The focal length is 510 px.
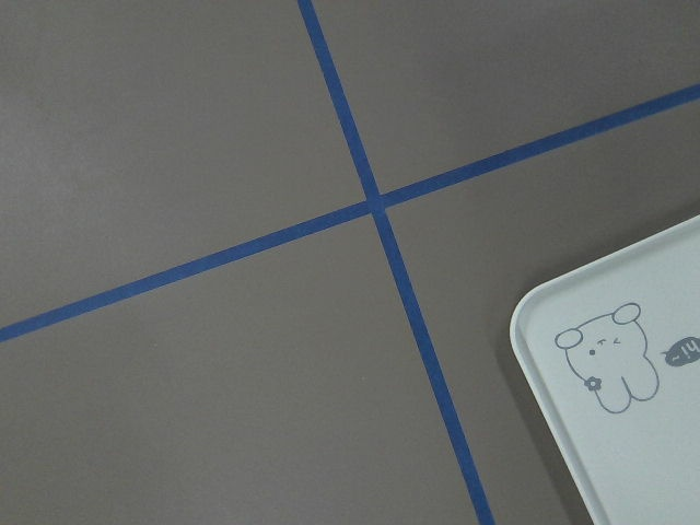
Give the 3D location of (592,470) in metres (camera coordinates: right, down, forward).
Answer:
(0.159, 0.135, 0.334)

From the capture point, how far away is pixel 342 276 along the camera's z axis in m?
0.356

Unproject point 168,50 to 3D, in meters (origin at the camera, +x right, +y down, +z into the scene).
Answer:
(-0.134, -0.159, 0.376)

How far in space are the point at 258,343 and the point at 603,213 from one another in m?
0.253

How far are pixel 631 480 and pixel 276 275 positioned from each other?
273 mm

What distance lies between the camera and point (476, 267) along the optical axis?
349 millimetres

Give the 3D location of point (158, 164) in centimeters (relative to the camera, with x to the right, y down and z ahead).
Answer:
(-14.0, -7.4, 37.1)

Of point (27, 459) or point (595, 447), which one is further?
point (27, 459)

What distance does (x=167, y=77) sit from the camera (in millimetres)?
375

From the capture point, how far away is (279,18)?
37.1 centimetres

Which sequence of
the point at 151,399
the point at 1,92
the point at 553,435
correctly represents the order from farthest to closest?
1. the point at 1,92
2. the point at 151,399
3. the point at 553,435

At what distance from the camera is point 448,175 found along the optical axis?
0.354m

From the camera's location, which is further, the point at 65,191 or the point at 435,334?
the point at 65,191

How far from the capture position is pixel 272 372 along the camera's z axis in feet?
1.166

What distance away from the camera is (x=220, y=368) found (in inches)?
14.11

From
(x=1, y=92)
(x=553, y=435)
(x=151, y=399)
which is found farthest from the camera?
(x=1, y=92)

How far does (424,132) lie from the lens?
358 millimetres

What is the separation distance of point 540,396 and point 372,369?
0.111 m

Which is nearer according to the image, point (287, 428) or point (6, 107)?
point (287, 428)

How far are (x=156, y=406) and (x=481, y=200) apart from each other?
0.885 ft

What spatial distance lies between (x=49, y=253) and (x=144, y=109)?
12.6 cm

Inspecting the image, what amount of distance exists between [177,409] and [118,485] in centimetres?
6.8

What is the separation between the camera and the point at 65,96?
38.0 centimetres
